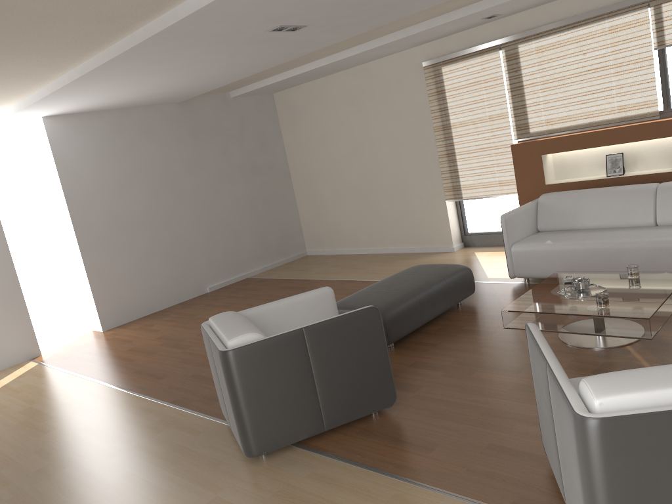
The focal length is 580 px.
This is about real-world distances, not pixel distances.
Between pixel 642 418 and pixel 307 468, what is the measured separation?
1.78 m

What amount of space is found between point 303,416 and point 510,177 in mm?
4313

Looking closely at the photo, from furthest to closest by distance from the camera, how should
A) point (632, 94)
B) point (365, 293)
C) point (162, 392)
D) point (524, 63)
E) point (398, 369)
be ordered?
point (524, 63) → point (632, 94) → point (365, 293) → point (162, 392) → point (398, 369)

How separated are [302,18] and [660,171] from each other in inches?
143

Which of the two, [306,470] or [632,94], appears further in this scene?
[632,94]

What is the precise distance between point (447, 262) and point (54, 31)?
465 centimetres

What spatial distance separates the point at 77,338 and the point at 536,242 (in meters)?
5.17

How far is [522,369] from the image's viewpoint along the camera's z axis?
3.60m

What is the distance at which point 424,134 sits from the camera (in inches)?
280

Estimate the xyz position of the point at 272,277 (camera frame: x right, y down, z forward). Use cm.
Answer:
(-87, 35, 798)

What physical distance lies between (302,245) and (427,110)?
122 inches

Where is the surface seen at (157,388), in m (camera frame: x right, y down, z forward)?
(-1.40, 1.07, 4.58)

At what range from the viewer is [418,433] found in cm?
309

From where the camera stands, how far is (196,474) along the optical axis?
3134 millimetres

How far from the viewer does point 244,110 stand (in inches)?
329

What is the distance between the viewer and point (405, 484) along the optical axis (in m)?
2.67

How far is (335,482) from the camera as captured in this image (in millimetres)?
2794

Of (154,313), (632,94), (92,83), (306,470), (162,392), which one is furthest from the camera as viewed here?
(154,313)

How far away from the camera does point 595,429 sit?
1.67m

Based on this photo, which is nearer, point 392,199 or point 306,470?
point 306,470

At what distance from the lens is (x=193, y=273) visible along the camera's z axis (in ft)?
25.3

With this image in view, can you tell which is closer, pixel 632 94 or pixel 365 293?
pixel 365 293

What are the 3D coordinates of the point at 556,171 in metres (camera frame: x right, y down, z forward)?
(2.39, -0.87, 6.29)
